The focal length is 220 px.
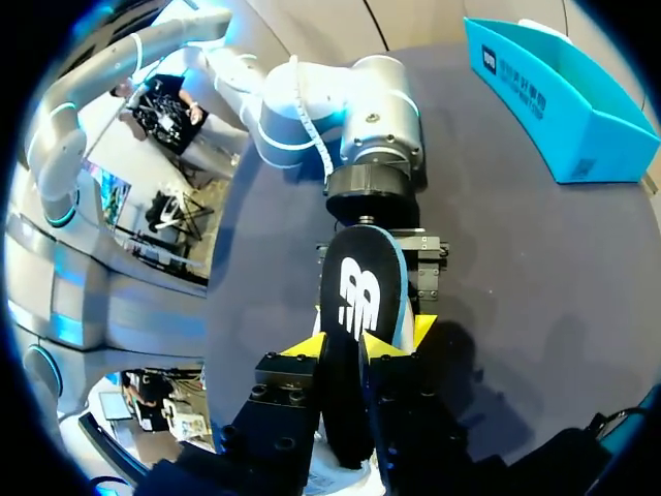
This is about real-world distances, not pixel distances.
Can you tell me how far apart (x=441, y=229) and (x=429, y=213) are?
0.03 metres

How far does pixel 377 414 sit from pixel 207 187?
9.728ft

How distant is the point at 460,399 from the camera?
0.564ft

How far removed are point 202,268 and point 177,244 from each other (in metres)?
0.73

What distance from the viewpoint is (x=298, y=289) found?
296 millimetres

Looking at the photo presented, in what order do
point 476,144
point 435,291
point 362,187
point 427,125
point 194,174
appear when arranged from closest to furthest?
1. point 362,187
2. point 435,291
3. point 476,144
4. point 427,125
5. point 194,174

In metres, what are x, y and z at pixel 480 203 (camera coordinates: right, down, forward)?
(0.170, -0.064, 0.229)

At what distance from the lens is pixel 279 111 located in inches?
8.08

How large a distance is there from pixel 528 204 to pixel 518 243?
0.196 feet

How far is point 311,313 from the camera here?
0.28 m

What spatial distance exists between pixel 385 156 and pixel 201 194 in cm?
287.3

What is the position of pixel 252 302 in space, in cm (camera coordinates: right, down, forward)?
(-15.0, 7.8, 32.5)

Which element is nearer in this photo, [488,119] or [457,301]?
[457,301]

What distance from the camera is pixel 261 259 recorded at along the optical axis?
34.4cm

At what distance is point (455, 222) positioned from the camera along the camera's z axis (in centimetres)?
23.6

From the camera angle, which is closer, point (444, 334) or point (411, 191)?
point (411, 191)

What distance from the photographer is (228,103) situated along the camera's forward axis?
0.929 feet

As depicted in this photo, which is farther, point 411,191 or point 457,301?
point 457,301

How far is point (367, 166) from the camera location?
0.15 m

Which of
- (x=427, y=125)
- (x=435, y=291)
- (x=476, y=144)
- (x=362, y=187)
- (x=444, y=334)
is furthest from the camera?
(x=427, y=125)

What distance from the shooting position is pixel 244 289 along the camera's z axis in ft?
1.12

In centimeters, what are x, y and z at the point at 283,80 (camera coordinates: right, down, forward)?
(-6.9, -19.7, 18.1)

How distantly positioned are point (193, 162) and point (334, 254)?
169.9cm
